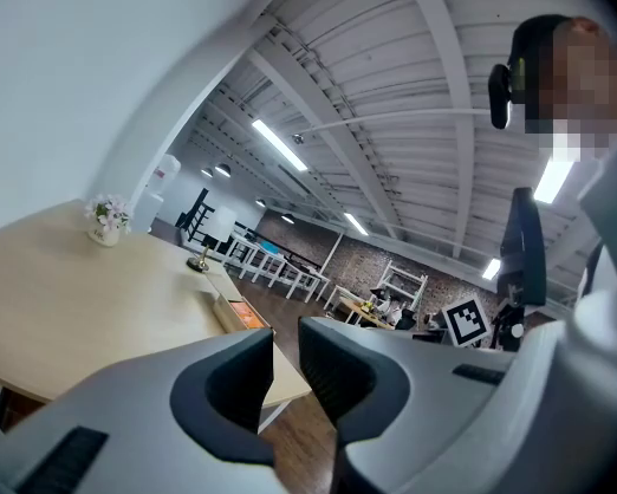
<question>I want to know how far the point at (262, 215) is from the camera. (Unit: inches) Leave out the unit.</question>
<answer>212.0</answer>
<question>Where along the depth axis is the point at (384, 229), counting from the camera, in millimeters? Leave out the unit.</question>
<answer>4826</answer>
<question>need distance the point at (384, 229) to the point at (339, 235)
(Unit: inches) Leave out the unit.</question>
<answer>49.7</answer>
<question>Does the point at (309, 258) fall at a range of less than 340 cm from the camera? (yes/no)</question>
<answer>No</answer>
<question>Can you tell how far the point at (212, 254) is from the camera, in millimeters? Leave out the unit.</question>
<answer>3634</answer>
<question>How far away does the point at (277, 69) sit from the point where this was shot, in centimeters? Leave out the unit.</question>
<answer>133.7</answer>
